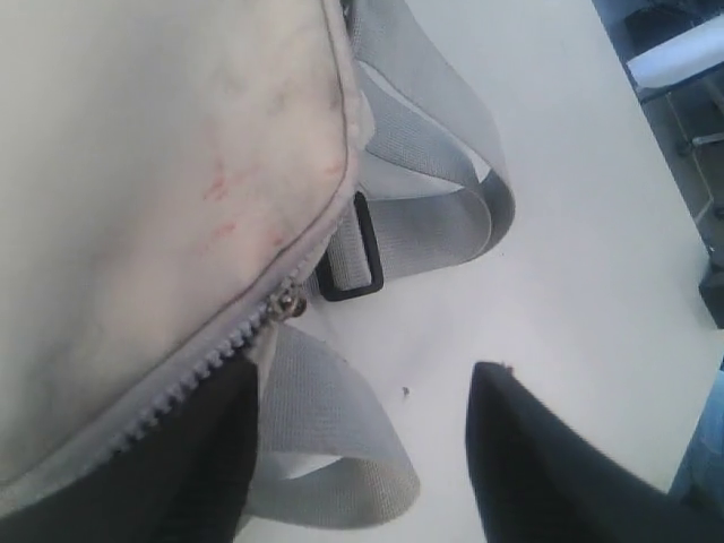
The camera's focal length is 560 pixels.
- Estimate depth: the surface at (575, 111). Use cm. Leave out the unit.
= 40.6
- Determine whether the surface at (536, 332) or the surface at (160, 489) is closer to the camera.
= surface at (160, 489)
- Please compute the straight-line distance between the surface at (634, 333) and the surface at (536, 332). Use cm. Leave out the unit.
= 10.7
